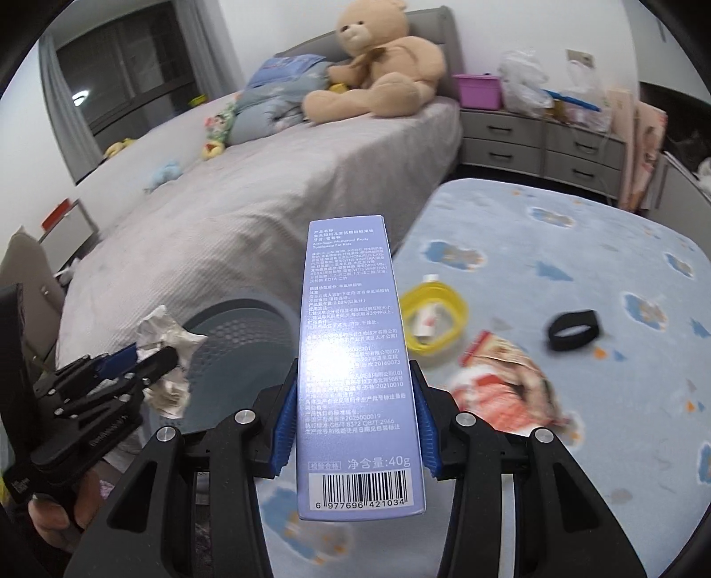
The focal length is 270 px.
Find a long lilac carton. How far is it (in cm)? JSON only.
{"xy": [359, 462], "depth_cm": 7.5}
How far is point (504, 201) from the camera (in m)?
0.42
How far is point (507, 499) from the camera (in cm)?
14.4
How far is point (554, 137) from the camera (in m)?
0.90
